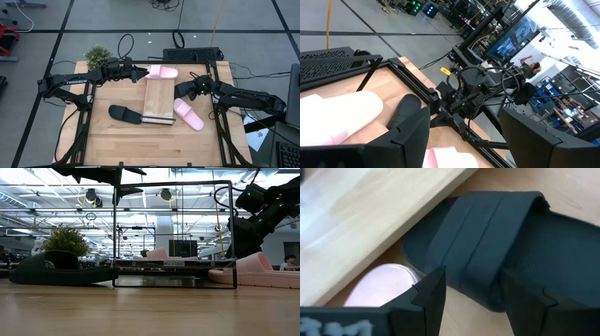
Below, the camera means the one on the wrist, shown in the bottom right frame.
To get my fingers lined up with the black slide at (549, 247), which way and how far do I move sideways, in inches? For the black slide at (549, 247): 2.6 inches to the right.
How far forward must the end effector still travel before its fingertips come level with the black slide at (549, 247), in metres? 0.031 metres forward.
